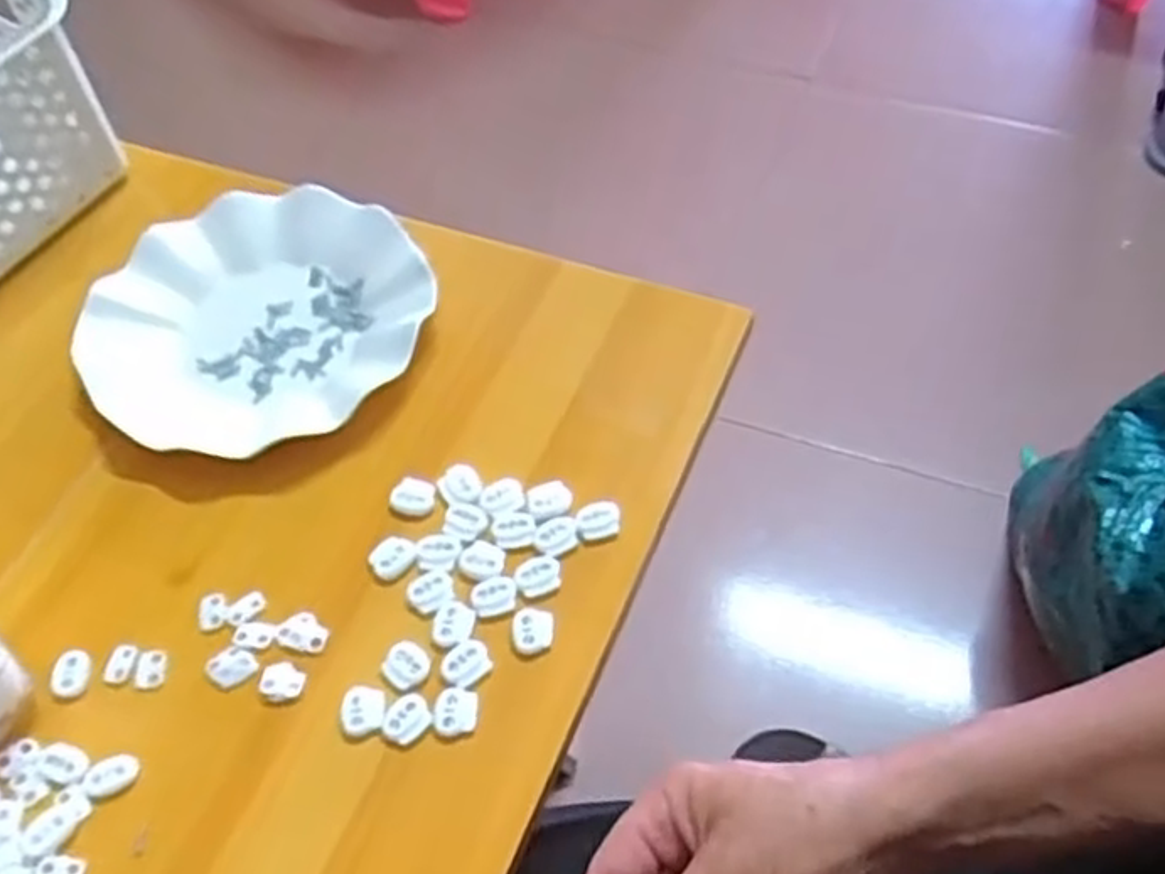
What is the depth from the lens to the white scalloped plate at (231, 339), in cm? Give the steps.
Edges: (78, 314), (434, 312)
Actual size across the view ~ 20.1 cm
Apparent size = sqrt((434 - 78)**2 + (314 - 312)**2) = 356 px
Focal length ~ 1050 px
Depth = focal length * actual size / apparent size = 1050 * 20.1 / 356 = 59.3 cm
